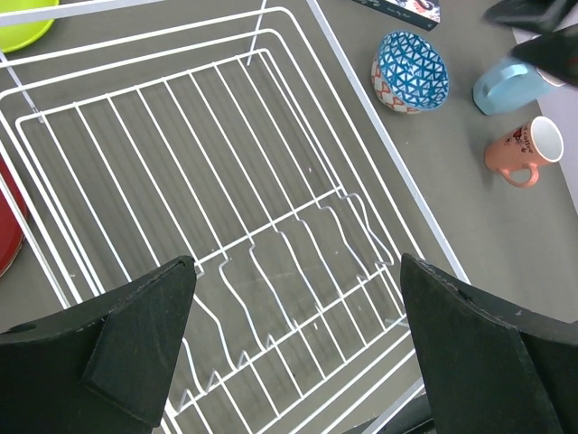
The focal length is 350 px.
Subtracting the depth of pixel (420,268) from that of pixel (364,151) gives 334 mm.
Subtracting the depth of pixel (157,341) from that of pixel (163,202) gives 251 mm.
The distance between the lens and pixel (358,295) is 425 mm.
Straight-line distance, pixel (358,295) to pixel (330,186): 138 mm.
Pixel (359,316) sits 420 mm from the camera.
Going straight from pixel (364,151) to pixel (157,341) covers 394 mm.
